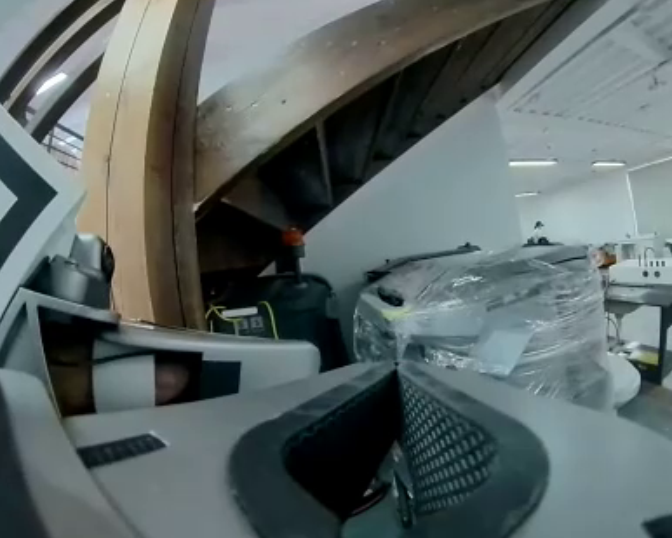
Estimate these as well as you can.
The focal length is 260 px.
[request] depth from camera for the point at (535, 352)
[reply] About 44.3 cm
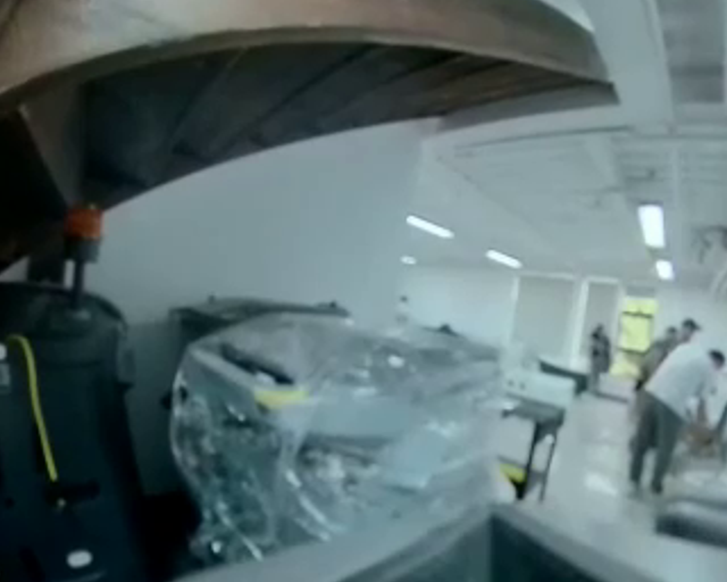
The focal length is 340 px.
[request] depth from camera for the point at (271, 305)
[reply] About 136.2 cm
